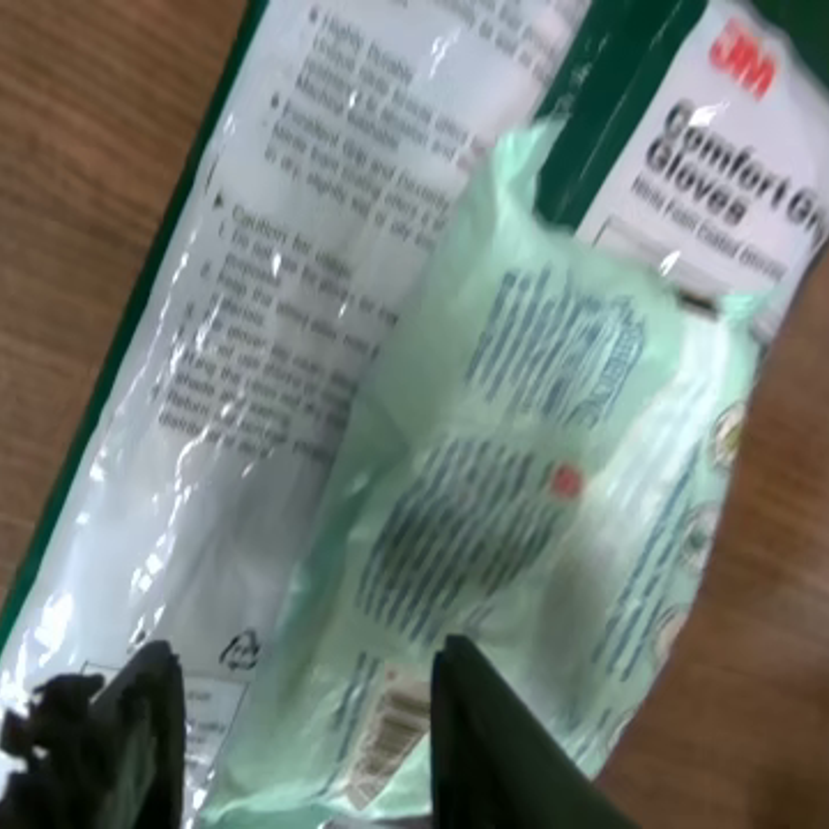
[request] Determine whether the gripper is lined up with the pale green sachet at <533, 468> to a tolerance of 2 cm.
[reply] No
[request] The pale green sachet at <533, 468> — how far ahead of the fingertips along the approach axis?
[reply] 30 mm
